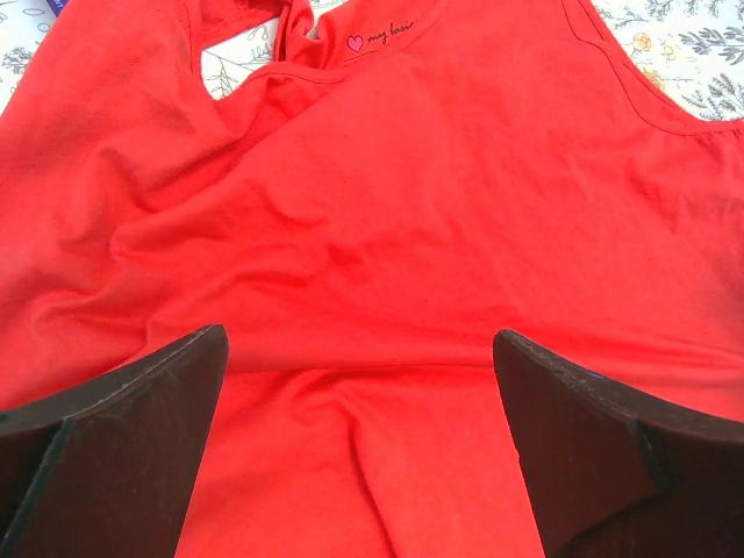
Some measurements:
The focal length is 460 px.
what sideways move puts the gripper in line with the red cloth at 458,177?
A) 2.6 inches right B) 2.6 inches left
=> A)
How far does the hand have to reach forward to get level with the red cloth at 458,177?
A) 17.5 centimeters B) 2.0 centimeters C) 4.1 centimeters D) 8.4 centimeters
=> A)
